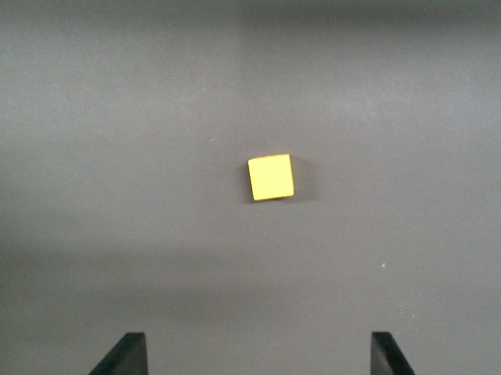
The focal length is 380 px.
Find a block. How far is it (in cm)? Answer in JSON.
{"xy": [270, 172], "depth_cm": 46.2}
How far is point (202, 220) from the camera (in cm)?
52.1
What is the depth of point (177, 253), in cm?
53.1
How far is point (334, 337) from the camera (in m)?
0.544
